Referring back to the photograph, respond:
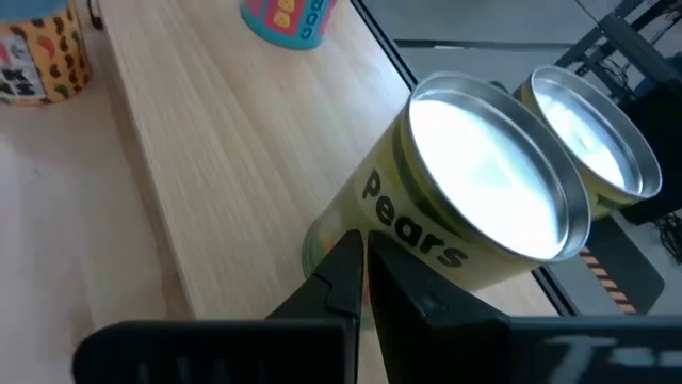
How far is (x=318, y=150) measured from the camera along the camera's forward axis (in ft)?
0.680

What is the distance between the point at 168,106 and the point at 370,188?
13.1cm

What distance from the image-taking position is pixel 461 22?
2.500 m

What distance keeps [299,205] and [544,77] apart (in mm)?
128

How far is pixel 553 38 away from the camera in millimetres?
3000

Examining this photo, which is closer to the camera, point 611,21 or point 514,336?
point 514,336

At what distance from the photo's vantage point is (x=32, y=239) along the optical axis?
168 mm

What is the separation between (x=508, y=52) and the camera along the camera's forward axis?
8.271 ft

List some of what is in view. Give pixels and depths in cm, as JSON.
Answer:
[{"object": "shelf", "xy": [213, 149], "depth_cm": 18.1}]

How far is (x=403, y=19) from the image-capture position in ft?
7.215

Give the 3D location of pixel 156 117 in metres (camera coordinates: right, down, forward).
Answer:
(-0.093, -0.036, 0.178)

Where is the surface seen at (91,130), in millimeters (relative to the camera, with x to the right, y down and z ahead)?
(-148, -35, 206)

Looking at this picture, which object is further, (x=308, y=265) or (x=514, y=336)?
(x=308, y=265)

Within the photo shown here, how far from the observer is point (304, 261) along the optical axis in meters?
0.167

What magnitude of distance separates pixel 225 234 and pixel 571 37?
400.8 cm

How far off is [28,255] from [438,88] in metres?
0.198

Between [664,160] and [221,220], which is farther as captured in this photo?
[664,160]

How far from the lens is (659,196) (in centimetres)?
181.7
